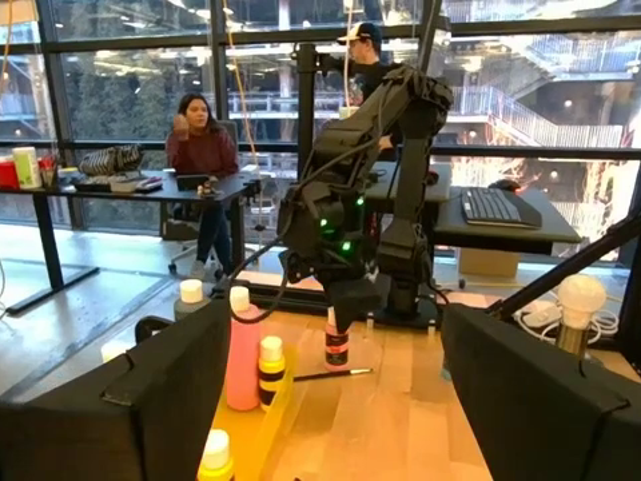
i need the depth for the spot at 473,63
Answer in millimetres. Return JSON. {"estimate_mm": 3197}
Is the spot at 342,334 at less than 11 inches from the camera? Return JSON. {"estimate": false}
